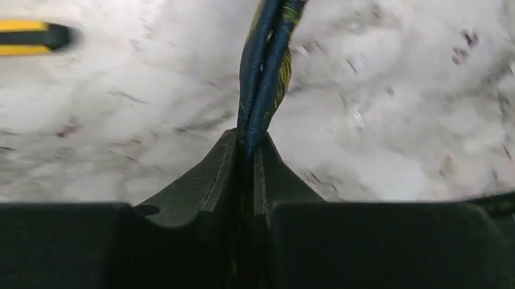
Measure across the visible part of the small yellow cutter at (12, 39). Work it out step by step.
True size ~ 1.7 cm
Edges: (12, 19), (13, 55)
Size in the image = sqrt((13 - 12)**2 + (55 - 19)**2) = 36 px
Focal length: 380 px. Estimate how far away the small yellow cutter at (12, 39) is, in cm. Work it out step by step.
Depth = focal length * true size / size in the image = 380 * 1.7 / 36 = 17.9 cm
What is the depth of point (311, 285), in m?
0.031
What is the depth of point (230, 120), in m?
0.202
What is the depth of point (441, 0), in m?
0.206
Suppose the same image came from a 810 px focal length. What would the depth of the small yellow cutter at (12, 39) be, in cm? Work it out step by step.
Depth = focal length * true size / size in the image = 810 * 1.7 / 36 = 38.2 cm
